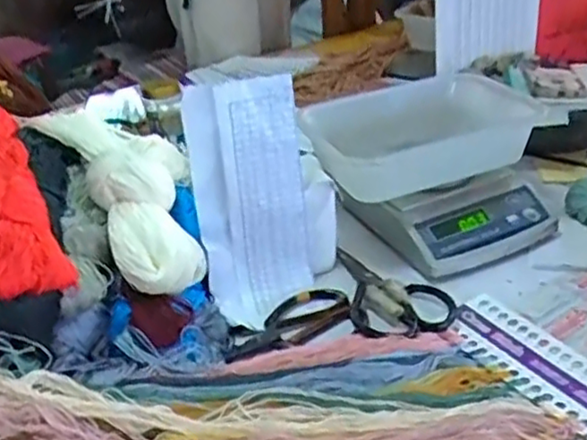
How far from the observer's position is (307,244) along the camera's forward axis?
789 mm

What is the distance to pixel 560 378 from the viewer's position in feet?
2.041

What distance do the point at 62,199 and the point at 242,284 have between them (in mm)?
208

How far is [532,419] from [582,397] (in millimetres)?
63

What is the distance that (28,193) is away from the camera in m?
0.605

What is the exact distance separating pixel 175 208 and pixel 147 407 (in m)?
0.229

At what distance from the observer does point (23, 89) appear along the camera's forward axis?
1.154 meters

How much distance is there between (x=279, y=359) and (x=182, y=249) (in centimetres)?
14.2

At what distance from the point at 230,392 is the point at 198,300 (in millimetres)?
136

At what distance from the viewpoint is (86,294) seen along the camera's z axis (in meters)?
0.627

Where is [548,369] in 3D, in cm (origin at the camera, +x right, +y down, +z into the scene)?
(24.0, 14.1, 63.4)

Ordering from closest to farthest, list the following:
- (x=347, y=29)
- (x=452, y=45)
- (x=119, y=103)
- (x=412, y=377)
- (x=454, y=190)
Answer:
(x=412, y=377) → (x=454, y=190) → (x=452, y=45) → (x=119, y=103) → (x=347, y=29)

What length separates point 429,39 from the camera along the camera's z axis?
1.137 metres

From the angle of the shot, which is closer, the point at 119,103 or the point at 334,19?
the point at 119,103

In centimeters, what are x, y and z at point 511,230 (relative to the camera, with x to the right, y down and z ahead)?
(26.1, 1.2, 80.9)

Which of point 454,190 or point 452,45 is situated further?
point 452,45

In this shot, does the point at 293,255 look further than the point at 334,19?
No

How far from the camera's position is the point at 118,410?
1.826ft

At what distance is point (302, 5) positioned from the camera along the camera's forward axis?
2789 mm

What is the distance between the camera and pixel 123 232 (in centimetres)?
64.6

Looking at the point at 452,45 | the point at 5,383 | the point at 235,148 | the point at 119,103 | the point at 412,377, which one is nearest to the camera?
the point at 5,383

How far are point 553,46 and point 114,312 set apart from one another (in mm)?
981

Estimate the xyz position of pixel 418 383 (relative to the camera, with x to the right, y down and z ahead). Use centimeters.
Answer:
(11.3, 14.7, 61.3)
